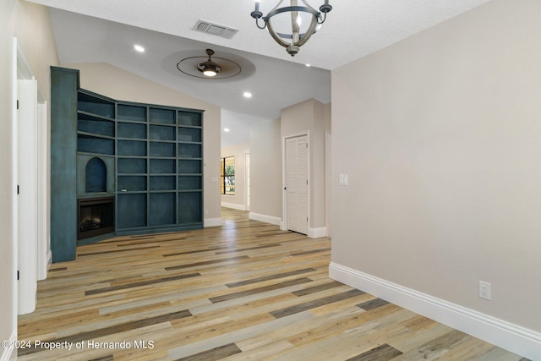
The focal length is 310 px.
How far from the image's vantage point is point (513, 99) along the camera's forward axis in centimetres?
211

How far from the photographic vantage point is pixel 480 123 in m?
2.28

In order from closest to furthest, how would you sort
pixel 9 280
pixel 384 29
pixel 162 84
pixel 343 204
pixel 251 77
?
1. pixel 9 280
2. pixel 384 29
3. pixel 343 204
4. pixel 251 77
5. pixel 162 84

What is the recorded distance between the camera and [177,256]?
4.55m

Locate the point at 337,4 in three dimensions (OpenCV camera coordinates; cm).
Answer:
(48, -127, 222)

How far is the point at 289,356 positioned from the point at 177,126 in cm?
569

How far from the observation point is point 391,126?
293 cm

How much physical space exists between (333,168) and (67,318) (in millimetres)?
2951

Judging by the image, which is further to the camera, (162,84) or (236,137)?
(236,137)

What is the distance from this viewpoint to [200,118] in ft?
23.3

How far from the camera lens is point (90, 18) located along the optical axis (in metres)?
4.43

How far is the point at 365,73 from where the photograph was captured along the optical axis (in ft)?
10.5

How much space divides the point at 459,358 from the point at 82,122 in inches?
259

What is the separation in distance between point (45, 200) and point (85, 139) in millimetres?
2610

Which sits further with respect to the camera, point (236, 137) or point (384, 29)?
point (236, 137)

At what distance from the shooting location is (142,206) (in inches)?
257

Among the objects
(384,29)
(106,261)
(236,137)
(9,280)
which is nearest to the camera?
(9,280)

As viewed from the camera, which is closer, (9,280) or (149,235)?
(9,280)

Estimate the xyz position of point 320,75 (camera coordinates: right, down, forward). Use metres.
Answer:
(0.84, -1.76, 5.16)

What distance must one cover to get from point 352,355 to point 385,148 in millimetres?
1852

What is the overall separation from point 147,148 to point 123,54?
1.83 m

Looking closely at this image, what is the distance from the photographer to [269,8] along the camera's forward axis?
2.28 m

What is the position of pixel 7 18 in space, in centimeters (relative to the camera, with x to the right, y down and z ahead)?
(-165, -102, 193)
